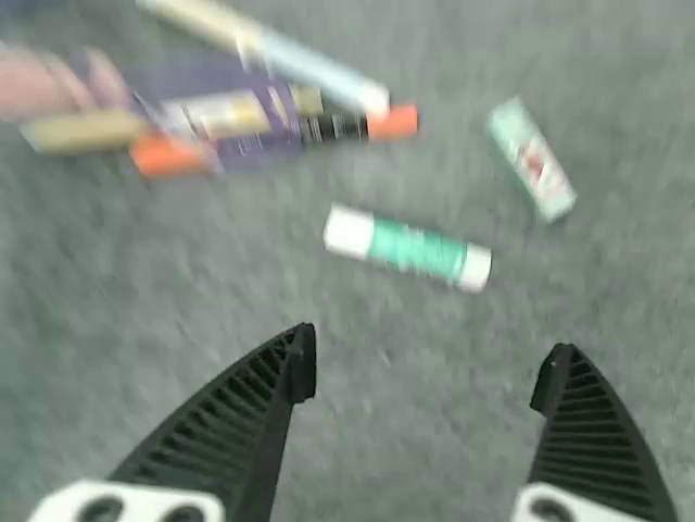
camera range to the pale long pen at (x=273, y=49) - 242 mm
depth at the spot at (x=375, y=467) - 250 mm
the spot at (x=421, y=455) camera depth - 251 mm
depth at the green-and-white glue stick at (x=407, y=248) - 235 mm
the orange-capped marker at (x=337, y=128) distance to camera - 246 mm
